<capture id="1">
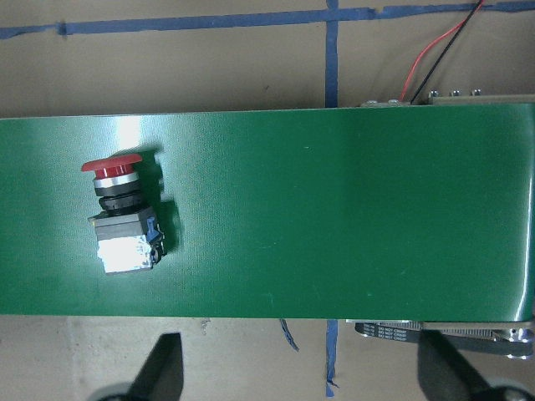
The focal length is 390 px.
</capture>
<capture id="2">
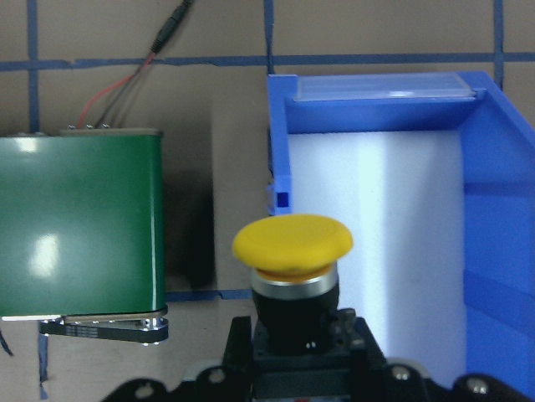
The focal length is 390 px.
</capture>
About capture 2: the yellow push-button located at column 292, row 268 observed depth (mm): 123
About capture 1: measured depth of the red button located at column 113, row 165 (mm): 263
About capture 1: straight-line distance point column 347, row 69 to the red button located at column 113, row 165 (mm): 202
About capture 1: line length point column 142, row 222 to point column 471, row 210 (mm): 226
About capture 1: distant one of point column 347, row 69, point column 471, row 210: point column 347, row 69
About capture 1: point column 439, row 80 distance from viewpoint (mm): 322
